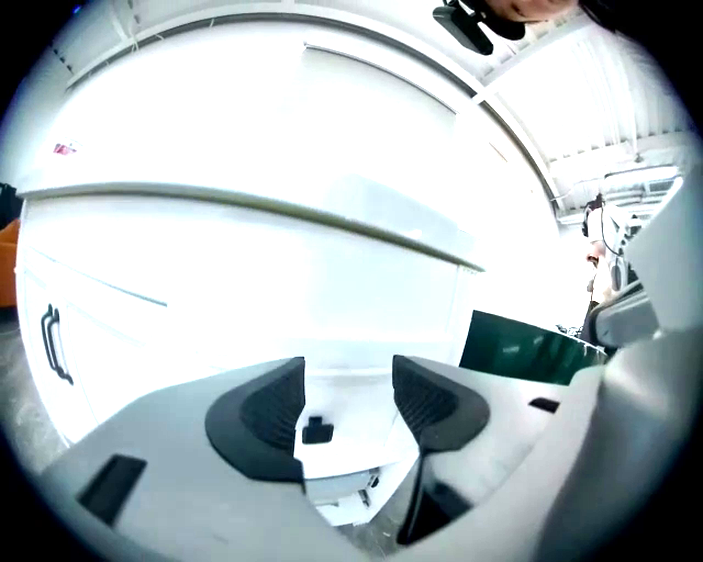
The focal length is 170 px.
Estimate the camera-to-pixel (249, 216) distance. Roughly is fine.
119 mm
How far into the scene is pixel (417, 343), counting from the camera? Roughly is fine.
176 mm
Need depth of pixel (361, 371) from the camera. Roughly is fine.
157 mm
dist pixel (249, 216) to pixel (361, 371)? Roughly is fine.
178 mm
